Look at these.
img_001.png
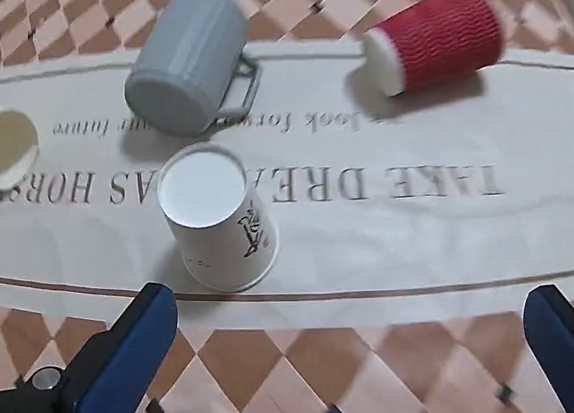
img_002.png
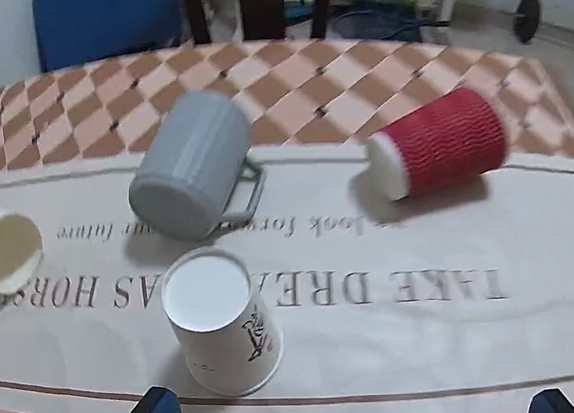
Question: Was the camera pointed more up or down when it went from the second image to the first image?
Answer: Down

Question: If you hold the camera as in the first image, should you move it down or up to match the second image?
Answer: Up

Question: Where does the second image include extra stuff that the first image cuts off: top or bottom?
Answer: Top

